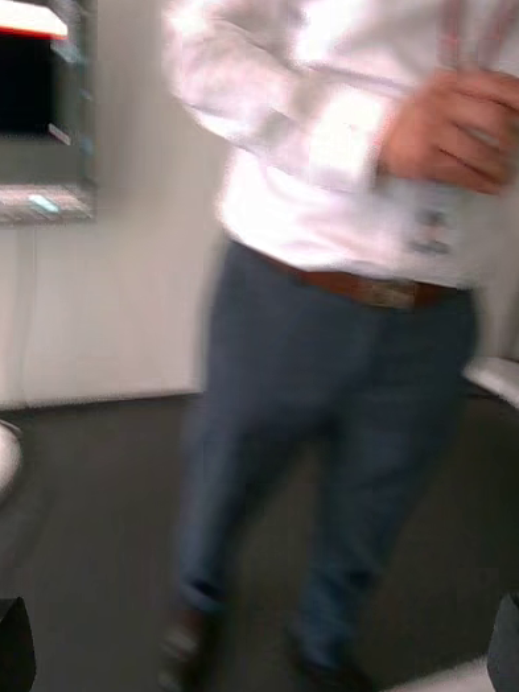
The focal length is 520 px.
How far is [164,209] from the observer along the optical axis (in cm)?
166.3

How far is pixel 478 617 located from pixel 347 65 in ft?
4.412

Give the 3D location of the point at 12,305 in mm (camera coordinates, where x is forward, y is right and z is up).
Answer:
(1689, -803, 131)

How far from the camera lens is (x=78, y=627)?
1.218 metres

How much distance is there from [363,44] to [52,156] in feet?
3.777

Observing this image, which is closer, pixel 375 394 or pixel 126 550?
pixel 375 394

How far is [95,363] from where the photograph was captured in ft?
6.214

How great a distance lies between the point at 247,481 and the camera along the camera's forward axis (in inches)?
32.58

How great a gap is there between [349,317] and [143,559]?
1.075 meters

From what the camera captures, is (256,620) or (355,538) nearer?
(355,538)

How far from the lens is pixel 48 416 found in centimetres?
190.1

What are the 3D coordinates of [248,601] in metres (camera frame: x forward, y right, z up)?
(1.311, -0.027, -0.657)

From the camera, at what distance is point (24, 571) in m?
1.342

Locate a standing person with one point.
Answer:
(347, 200)

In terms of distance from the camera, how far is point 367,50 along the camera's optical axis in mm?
462

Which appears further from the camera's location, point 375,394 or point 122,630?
point 122,630

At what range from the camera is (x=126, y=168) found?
1.565 meters

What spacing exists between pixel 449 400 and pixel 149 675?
3.038 ft
